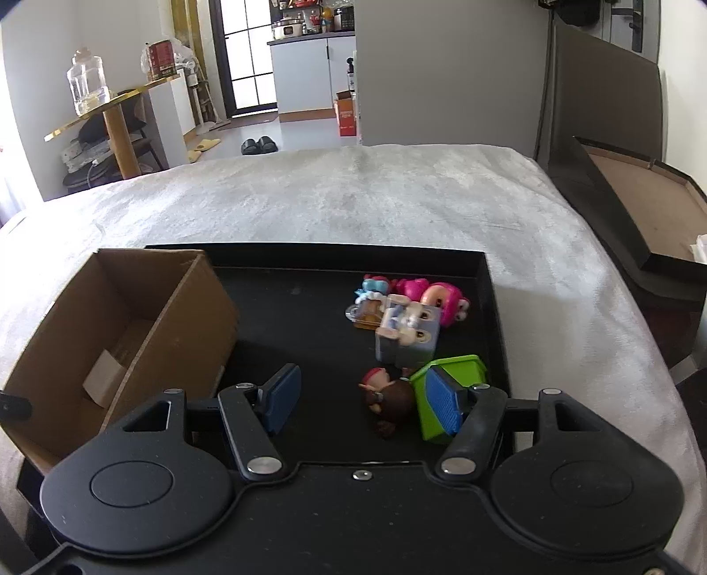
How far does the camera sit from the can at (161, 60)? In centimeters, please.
around 74.5 cm
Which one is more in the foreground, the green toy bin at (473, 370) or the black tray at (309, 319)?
the green toy bin
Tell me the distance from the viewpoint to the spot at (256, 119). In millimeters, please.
around 2649 mm
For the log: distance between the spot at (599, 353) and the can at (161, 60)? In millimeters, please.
around 1323 mm
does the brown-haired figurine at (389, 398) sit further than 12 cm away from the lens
yes
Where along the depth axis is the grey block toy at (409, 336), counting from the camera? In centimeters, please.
around 23.8 cm
